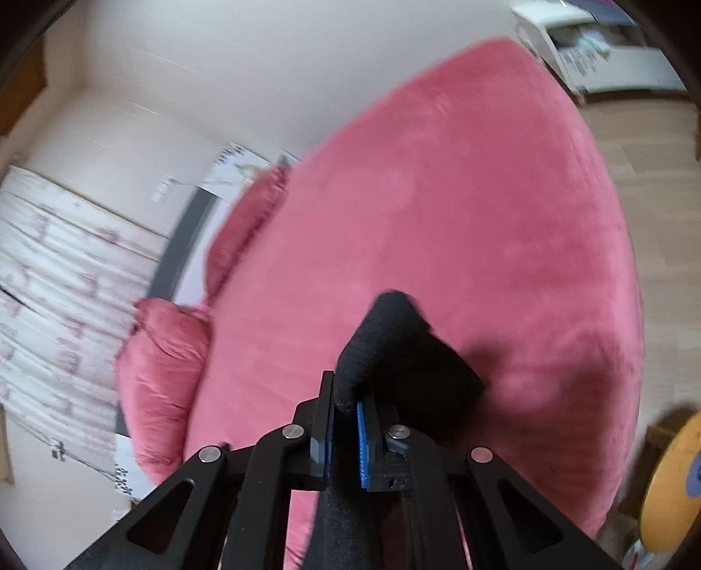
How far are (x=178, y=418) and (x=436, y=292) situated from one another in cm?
114.9

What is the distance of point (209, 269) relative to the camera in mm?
1323

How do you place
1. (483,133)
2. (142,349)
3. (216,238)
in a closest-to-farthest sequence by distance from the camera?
(483,133) < (142,349) < (216,238)

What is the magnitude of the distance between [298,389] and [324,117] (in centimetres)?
182.7

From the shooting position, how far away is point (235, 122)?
1.72m

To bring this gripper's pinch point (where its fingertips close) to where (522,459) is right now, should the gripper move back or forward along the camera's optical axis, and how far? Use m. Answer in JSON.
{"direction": "forward", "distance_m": 0.036}

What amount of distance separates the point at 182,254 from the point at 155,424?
1.25 m

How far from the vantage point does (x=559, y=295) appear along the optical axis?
195 millimetres

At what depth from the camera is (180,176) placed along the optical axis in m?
1.78

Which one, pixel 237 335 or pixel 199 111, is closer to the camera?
pixel 237 335

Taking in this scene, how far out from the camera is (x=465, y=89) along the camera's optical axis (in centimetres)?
41.2

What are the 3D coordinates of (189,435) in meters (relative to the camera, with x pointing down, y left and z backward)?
(0.574, 0.671, -0.927)

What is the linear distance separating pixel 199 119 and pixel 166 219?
95.3cm

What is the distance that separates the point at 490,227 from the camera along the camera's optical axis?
0.28 meters

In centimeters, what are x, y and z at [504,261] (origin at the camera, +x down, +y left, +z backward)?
(-4.4, -17.3, -25.4)

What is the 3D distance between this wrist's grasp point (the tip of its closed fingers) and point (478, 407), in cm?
16.6

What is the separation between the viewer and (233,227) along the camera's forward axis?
3.899 ft

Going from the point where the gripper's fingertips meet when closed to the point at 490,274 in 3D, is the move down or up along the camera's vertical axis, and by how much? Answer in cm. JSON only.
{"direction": "up", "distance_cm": 6.7}

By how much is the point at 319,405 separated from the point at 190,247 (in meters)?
2.03

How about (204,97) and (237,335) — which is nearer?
(237,335)

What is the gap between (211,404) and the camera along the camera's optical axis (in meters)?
0.80

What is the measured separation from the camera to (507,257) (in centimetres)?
25.3

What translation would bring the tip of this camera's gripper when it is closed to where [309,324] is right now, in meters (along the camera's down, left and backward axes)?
(0.004, 0.068, -0.376)

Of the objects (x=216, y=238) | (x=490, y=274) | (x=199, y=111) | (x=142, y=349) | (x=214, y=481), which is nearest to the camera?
(x=214, y=481)

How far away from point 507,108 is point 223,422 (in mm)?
988

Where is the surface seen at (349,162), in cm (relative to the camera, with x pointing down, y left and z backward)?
(-39.0, -1.4, -68.4)

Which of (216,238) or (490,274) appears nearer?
(490,274)
